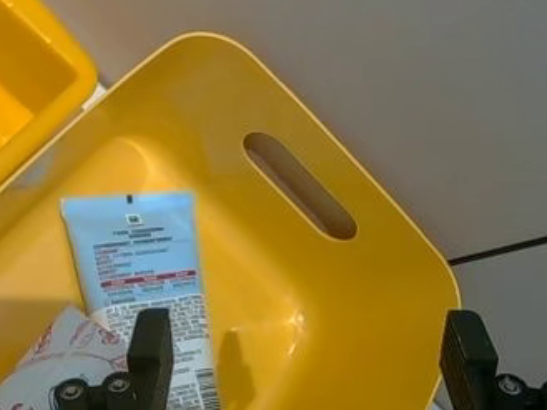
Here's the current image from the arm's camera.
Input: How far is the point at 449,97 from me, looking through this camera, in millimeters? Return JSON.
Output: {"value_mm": 265}
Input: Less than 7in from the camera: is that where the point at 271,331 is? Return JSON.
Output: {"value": false}
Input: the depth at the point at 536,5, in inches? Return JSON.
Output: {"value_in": 8.6}
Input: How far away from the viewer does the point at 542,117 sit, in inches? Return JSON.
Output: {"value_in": 9.8}
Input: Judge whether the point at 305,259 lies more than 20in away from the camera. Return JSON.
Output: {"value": false}
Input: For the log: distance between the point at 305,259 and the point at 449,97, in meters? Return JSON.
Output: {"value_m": 0.162}
